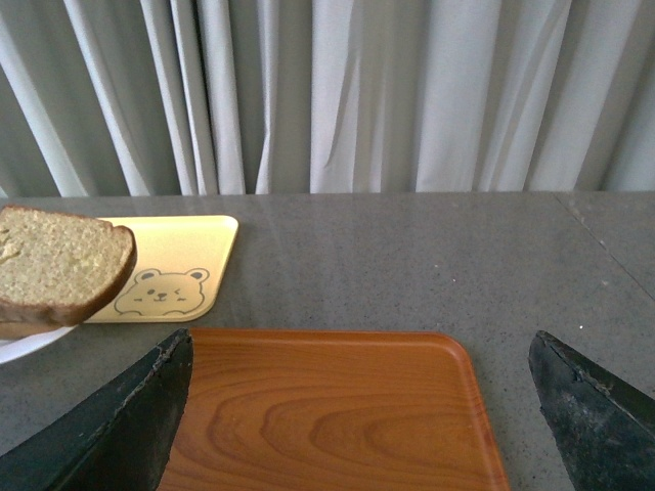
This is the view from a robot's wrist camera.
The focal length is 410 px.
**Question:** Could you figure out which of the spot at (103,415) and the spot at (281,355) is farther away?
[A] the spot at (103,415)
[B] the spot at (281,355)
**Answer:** [B] the spot at (281,355)

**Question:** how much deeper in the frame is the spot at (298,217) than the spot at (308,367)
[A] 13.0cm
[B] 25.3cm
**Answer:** [B] 25.3cm

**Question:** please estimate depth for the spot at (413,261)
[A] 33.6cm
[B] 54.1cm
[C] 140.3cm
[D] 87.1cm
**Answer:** [B] 54.1cm

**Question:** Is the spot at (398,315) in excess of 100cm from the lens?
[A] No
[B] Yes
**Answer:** [A] No

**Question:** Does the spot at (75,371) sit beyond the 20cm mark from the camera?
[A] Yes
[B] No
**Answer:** [A] Yes

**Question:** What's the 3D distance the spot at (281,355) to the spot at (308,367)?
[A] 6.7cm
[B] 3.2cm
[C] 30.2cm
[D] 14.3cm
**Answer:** [B] 3.2cm

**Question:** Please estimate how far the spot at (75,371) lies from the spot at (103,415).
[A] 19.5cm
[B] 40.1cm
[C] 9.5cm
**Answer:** [B] 40.1cm

